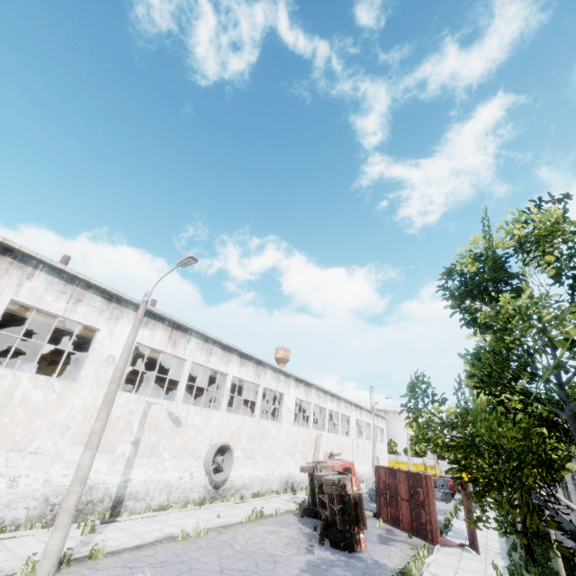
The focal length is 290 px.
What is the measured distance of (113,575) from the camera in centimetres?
853

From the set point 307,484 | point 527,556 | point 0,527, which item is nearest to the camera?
point 0,527

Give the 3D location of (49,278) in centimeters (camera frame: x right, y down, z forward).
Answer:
(-1079, -43, 1305)

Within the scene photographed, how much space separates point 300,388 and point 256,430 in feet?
26.0

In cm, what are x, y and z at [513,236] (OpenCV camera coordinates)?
(490, -112, 625)

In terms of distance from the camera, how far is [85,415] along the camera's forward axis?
43.8ft

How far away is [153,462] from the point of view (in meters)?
15.7

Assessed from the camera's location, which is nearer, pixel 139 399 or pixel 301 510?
pixel 139 399

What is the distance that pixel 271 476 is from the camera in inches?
941

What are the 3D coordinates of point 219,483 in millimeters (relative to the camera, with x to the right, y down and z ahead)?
(-4594, 13063, 19219)

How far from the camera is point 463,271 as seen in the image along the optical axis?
622 centimetres

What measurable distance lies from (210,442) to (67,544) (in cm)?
933

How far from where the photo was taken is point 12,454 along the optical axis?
1108cm

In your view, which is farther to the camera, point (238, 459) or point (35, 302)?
point (238, 459)

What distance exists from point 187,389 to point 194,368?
1609 centimetres

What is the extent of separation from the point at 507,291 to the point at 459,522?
2446cm

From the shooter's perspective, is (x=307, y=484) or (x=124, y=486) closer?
(x=124, y=486)

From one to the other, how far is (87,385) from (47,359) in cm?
1546

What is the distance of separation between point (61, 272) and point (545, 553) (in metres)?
29.0

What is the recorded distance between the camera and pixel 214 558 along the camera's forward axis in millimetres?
10477

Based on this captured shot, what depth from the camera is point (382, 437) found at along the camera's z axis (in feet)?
173

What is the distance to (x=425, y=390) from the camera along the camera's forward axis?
17.8ft

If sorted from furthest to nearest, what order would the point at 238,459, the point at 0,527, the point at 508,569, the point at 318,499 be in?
the point at 238,459 > the point at 318,499 > the point at 508,569 > the point at 0,527
